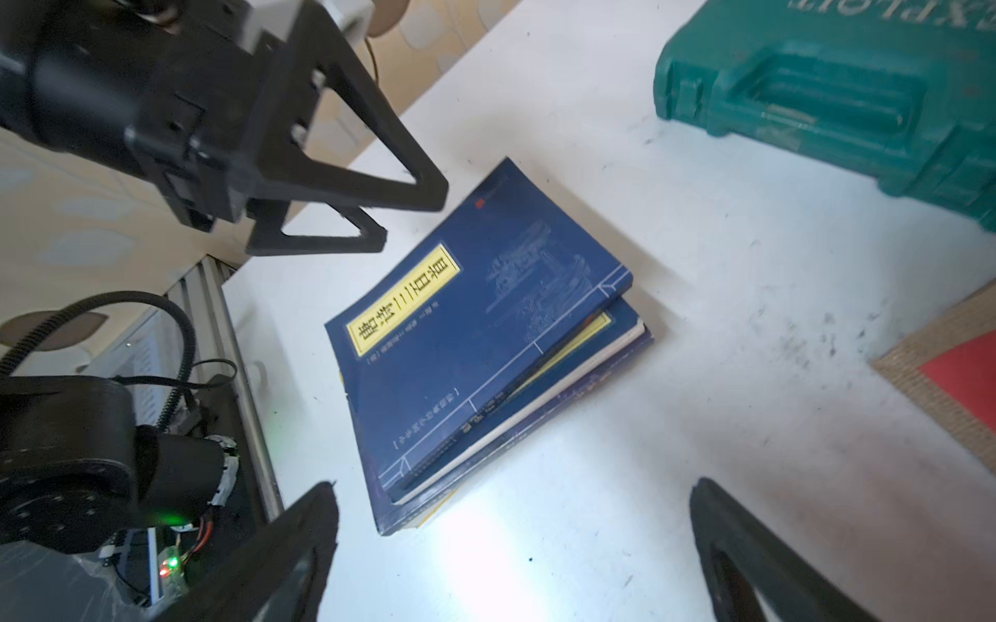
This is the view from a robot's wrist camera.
Tell me how far the end effector's fingertips are from the top navy book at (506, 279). No need to be exact.
150 mm in a straight line.
Along the approach axis, how far is the green plastic tool case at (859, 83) ahead of the jaws? No need to be exact.
Something like 188 mm.
Is the green plastic tool case on the left or right of the gripper as seen in the photo?
My answer: right.
